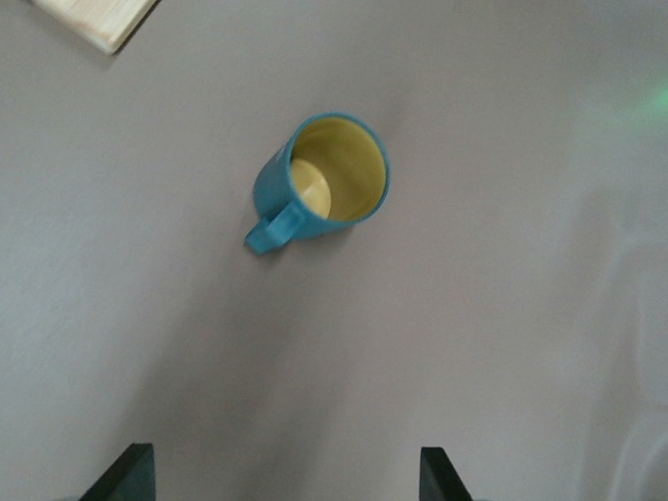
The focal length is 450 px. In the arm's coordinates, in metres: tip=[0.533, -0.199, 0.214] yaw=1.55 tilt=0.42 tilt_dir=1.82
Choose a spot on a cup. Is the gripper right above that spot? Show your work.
Cup: at (325, 183)
Where the gripper would land: (197, 368)
Gap right in the picture ≈ 0.118 m
Gap up in the picture ≈ 0.161 m
Picture right, in the arm's axes = (cos(yaw), sin(yaw)) = (cos(1.55), sin(1.55)) = (0.021, 1.000)
Picture up, in the arm's axes = (-sin(yaw), cos(yaw)) = (-1.000, 0.021)
Move = gap right · picture right + gap up · picture up = 0.118 · (0.021, 1.000) + 0.161 · (-1.000, 0.021) = (-0.159, 0.121) m
Target = tip + move = (0.533, -0.199) + (-0.159, 0.121) = (0.374, -0.078) m
Distance to move = √((-0.159)² + 0.121²) = 0.200 m
Lined up (within 0.02 m)? 0.200 ≥ 0.02, so no
